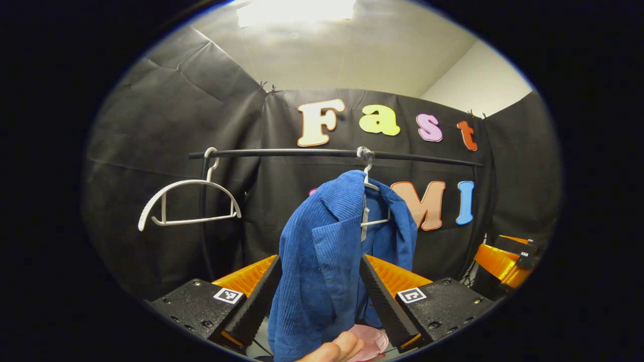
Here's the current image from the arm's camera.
**Question:** Where along the depth axis is point (436, 166), counting from the camera? Answer in inches. Round it. Answer in a sentence.
**Answer:** The depth of point (436, 166) is 27in.

**Question:** distance camera point (367, 204)
Answer in inches. Round it. Answer in a sentence.
**Answer:** From the viewpoint of this photo, point (367, 204) is 14in away.

**Question:** Tell me how far it is between the black rail at (332, 153) and point (192, 192). Answer in inches. Round it. Answer in a sentence.
**Answer:** In the real scene, the black rail at (332, 153) and point (192, 192) are separated by 19in, point to point.

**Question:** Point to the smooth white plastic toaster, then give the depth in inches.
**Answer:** No smooth white plastic toaster in view, so I can't say.

